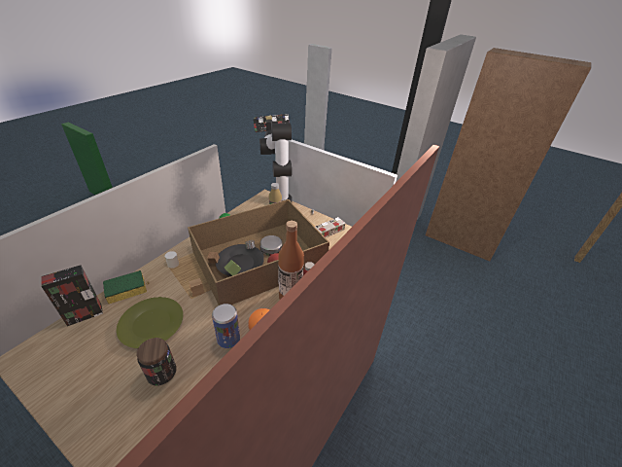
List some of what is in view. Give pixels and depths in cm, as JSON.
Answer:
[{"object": "box", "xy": [72, 295], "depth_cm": 94.2}, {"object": "jar", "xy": [156, 361], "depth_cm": 80.9}, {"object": "sponge", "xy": [123, 287], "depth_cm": 106.7}, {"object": "plate", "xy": [149, 321], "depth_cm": 101.3}]

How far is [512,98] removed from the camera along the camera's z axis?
1958 millimetres

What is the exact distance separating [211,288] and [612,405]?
2.094m

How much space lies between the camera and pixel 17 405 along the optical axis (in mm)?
1586

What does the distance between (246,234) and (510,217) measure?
1.879m

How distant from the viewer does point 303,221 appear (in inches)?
50.53

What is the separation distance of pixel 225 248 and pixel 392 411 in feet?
3.777

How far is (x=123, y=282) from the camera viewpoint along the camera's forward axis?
1.083 metres

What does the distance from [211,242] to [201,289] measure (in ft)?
0.755

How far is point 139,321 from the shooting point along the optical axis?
1.011 m

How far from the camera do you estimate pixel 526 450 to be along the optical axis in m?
1.547

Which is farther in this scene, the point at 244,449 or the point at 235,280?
the point at 235,280

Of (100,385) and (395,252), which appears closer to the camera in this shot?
(100,385)

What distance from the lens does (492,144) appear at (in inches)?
84.19

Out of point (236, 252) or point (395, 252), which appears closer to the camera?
point (395, 252)

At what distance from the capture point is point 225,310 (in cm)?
91.3

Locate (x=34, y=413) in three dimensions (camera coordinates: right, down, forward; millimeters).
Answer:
(-656, 425, 803)

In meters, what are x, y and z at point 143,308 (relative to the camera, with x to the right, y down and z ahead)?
(-0.516, 0.232, 1.042)
